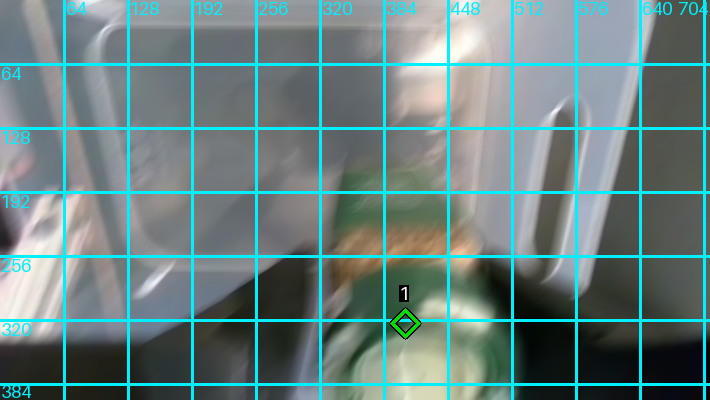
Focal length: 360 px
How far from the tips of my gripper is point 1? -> Point 1 lies roughly 3.9 centimetres from the fingertips.
